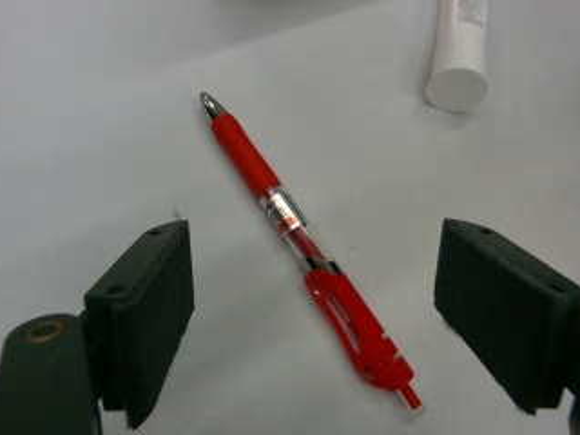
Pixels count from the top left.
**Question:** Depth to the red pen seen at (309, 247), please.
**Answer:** 5.9 in

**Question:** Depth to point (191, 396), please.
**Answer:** 5.1 in

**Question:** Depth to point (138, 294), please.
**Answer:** 2.7 in

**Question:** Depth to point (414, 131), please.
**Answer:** 7.4 in

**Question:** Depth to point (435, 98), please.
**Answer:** 7.6 in

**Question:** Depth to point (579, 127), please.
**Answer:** 8.2 in

